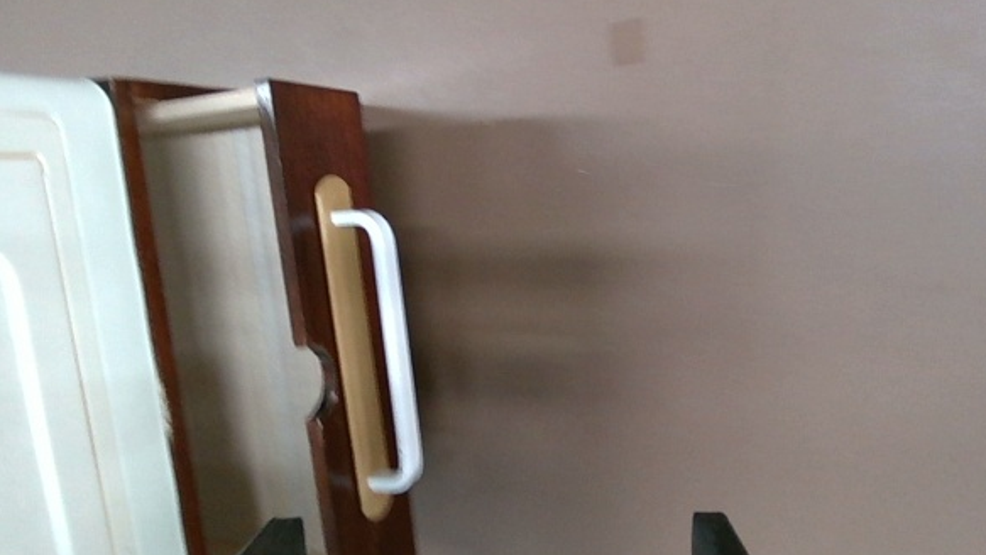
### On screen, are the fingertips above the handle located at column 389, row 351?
No.

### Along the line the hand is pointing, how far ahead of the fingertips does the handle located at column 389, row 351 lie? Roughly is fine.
The handle located at column 389, row 351: 0.20m.

